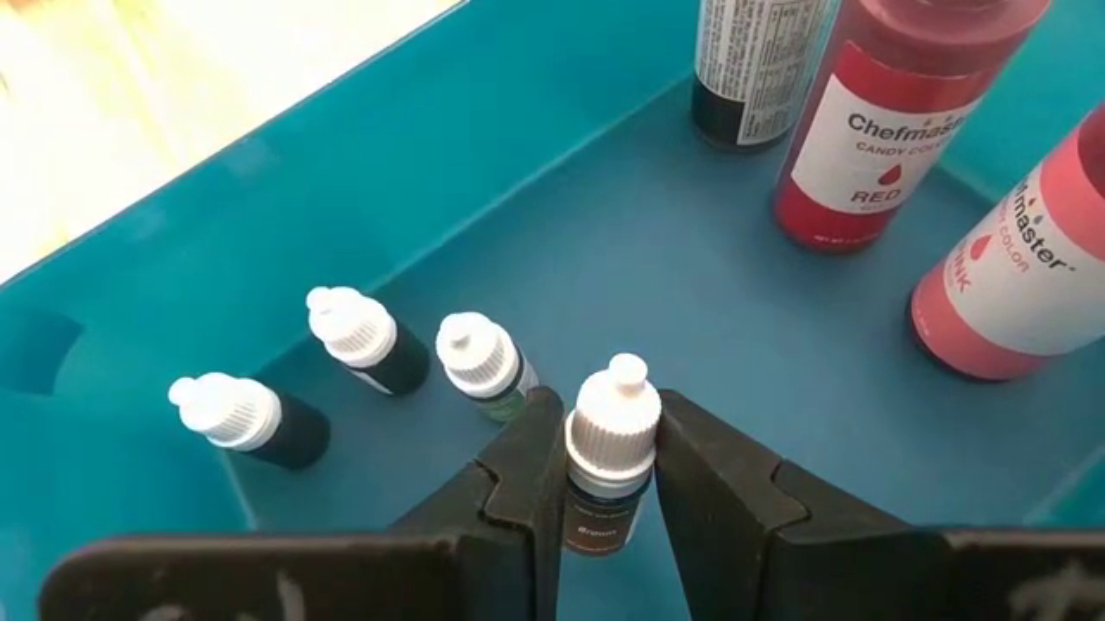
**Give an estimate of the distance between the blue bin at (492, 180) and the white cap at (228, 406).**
About 103 mm apart.

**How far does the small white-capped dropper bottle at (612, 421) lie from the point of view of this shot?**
The small white-capped dropper bottle at (612, 421) sits about 91 mm away.

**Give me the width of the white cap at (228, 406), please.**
Roughly 17 mm.

